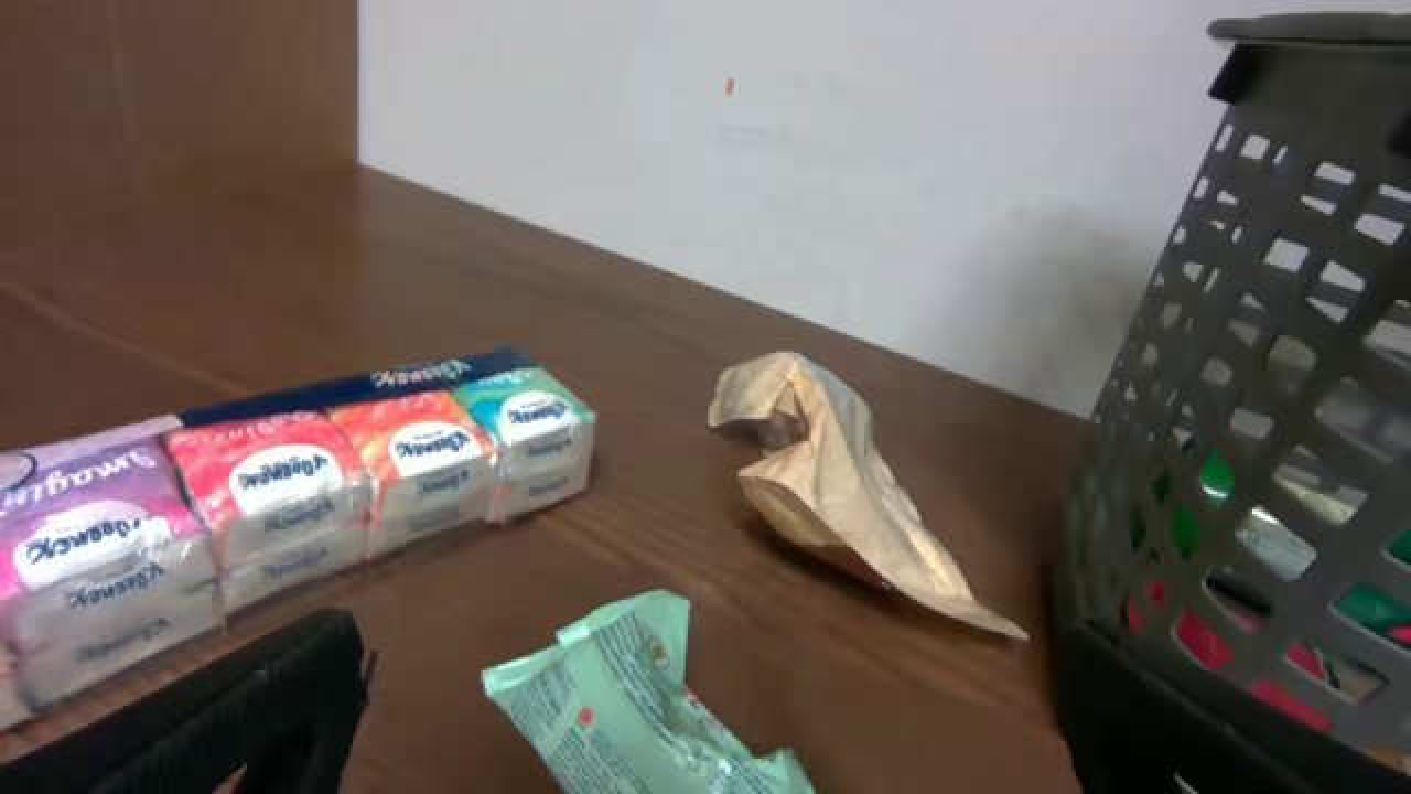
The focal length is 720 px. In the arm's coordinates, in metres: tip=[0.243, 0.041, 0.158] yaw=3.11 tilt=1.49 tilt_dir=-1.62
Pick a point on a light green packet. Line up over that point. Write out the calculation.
Light green packet: at (596, 698)
Going straight down, the gripper lands: below the image
Gap right in the image ≈ -0.006 m
Gap up in the image ≈ 0.087 m
Image right, in the arm's axes = (cos(yaw), sin(yaw)) = (cos(3.11), sin(3.11)) = (-1.000, 0.032)
Image up, in the arm's axes = (-sin(yaw), cos(yaw)) = (-0.032, -1.000)
Move = gap right * image right + gap up * image up = -0.006 * (-1.000, 0.032) + 0.087 * (-0.032, -1.000) = (0.003, -0.087) m
New position = tip + move = (0.243, 0.041) + (0.003, -0.087) = (0.246, -0.046) m
Length of the move = sqrt(0.003^2 + (-0.087)^2) = 0.087 m
Already lined up (within 0.02 m)? 0.087 >= 0.02, so no
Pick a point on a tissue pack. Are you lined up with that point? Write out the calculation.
Tissue pack: at (424, 448)
Going straight down, the gripper lands: below the image
Gap right in the image ≈ -0.093 m
Gap up in the image ≈ 0.177 m
Image right, in the arm's axes = (cos(yaw), sin(yaw)) = (cos(3.11), sin(3.11)) = (-1.000, 0.032)
Image up, in the arm's axes = (-sin(yaw), cos(yaw)) = (-0.032, -1.000)
Move = gap right * image right + gap up * image up = -0.093 * (-1.000, 0.032) + 0.177 * (-0.032, -1.000) = (0.087, -0.180) m
New position = tip + move = (0.243, 0.041) + (0.087, -0.180) = (0.330, -0.139) m
Length of the move = sqrt(0.087^2 + (-0.180)^2) = 0.200 m
Lined up (within 0.02 m)? 0.200 >= 0.02, so no
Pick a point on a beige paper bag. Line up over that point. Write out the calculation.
Beige paper bag: at (825, 492)
Going straight down, the gripper lands: below the image
Gap right in the image ≈ 0.087 m
Gap up in the image ≈ 0.207 m
Image right, in the arm's axes = (cos(yaw), sin(yaw)) = (cos(3.11), sin(3.11)) = (-1.000, 0.032)
Image up, in the arm's axes = (-sin(yaw), cos(yaw)) = (-0.032, -1.000)
Move = gap right * image right + gap up * image up = 0.087 * (-1.000, 0.032) + 0.207 * (-0.032, -1.000) = (-0.094, -0.204) m
New position = tip + move = (0.243, 0.041) + (-0.094, -0.204) = (0.149, -0.163) m
Length of the move = sqrt((-0.094)^2 + (-0.204)^2) = 0.225 m
Already lined up (within 0.02 m)? 0.225 >= 0.02, so no
